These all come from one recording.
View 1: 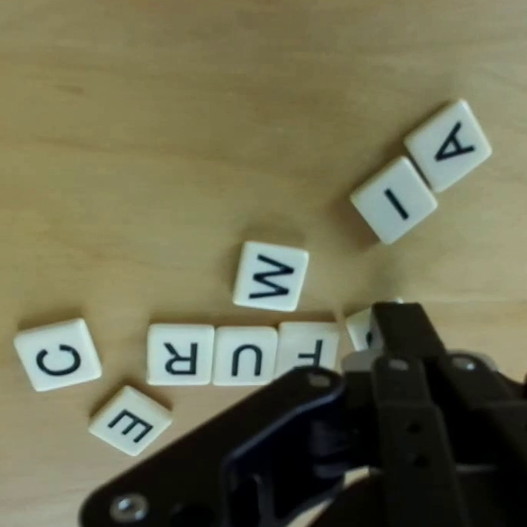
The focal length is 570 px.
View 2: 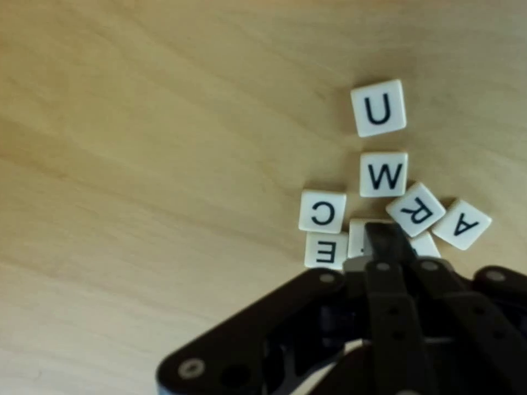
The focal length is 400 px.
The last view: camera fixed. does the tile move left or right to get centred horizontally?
left
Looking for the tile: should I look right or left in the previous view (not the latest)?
left
